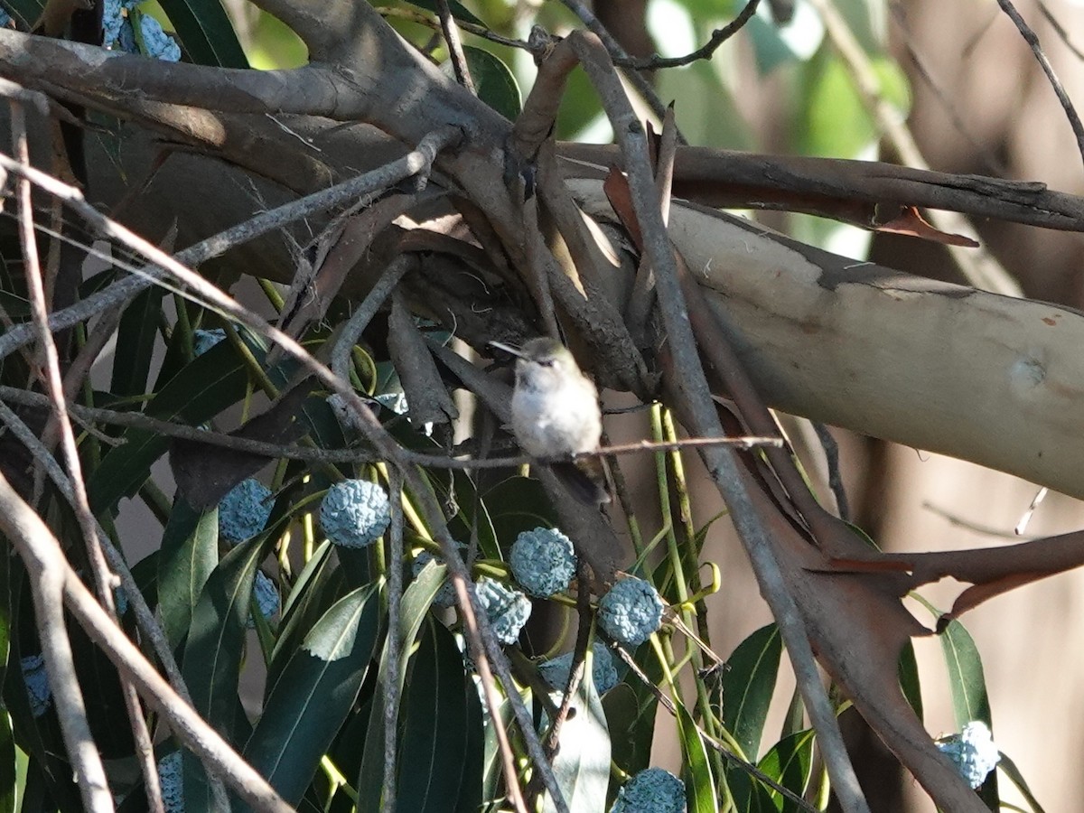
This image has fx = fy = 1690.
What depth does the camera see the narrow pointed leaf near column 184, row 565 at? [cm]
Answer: About 63.4 centimeters.
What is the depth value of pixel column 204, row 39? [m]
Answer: I'd estimate 0.602 meters.
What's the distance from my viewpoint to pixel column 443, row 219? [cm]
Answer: Close to 52.6 centimeters.
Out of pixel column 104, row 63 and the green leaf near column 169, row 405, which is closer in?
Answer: pixel column 104, row 63
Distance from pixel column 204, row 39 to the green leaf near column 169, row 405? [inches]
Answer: It's about 5.2 inches.
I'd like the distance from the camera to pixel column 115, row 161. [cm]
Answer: I'd estimate 59.2 centimeters.
